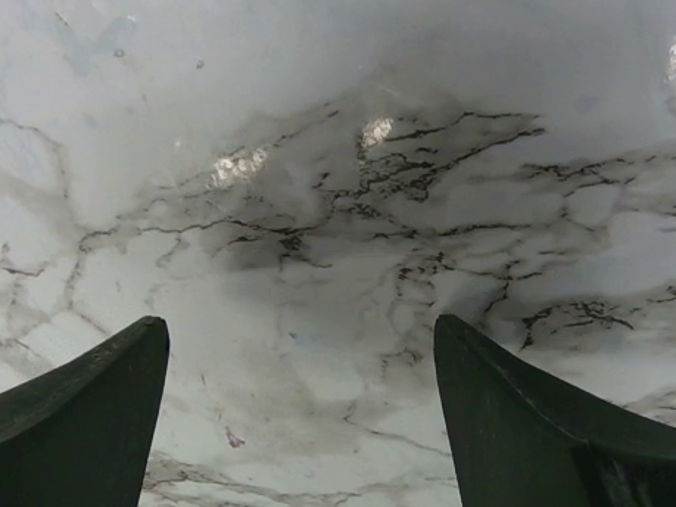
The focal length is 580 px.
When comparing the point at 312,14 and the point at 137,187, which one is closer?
the point at 312,14

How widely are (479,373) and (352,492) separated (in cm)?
11.9

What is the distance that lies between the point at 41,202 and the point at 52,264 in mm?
24

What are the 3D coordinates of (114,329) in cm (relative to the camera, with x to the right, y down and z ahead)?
(-7.6, 2.6, 19.4)

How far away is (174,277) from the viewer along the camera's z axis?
17.1 cm

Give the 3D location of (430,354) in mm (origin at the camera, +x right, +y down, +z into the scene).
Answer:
(25, 27, 158)

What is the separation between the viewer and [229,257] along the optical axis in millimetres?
160

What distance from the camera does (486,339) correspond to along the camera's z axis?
122 mm

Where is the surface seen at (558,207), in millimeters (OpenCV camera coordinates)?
(47, -10, 124)

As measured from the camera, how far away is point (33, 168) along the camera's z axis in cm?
16.3

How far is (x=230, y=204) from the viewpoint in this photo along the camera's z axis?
0.491ft

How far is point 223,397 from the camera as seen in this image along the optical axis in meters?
0.197

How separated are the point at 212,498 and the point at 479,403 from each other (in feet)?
0.558

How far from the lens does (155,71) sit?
13.4 cm

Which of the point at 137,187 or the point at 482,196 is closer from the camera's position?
the point at 482,196

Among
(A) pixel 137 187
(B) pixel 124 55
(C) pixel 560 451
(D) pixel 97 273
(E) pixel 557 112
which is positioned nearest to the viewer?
(C) pixel 560 451

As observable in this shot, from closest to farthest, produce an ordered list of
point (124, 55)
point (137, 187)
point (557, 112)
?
point (557, 112), point (124, 55), point (137, 187)

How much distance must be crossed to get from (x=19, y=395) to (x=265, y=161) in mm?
74

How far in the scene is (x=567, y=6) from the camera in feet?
0.337

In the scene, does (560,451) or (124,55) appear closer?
(560,451)

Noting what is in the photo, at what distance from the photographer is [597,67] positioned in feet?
0.351

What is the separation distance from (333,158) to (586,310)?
69 millimetres

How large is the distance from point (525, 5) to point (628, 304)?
0.070 meters
